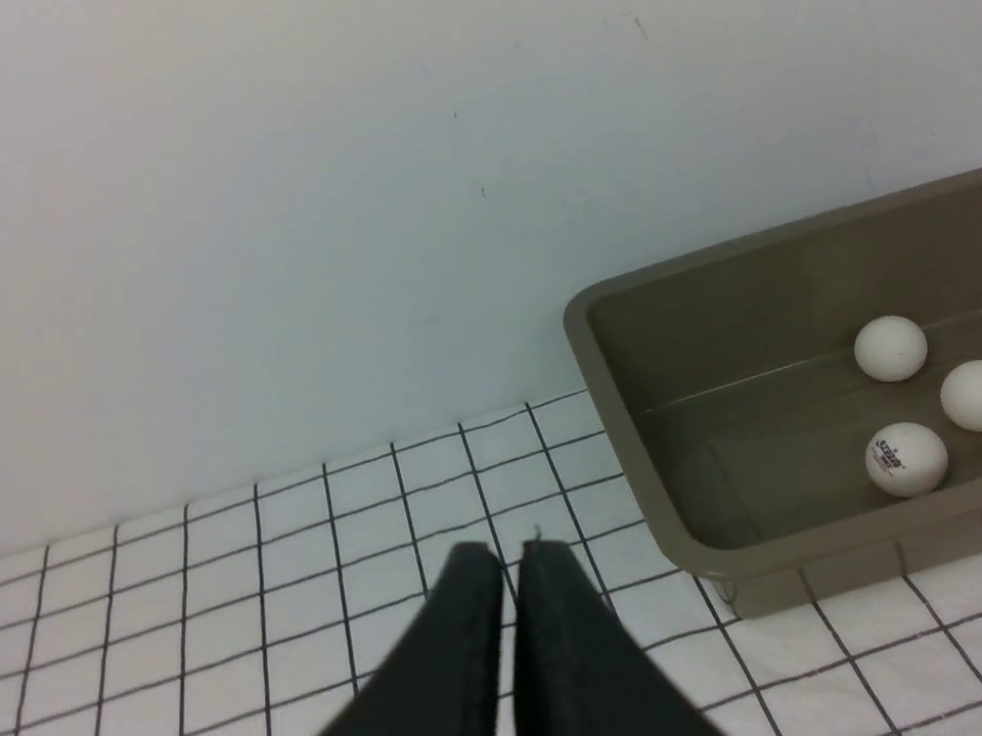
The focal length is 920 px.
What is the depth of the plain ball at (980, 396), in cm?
51.8
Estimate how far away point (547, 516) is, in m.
0.547
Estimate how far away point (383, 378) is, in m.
0.591
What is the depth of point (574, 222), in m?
0.548
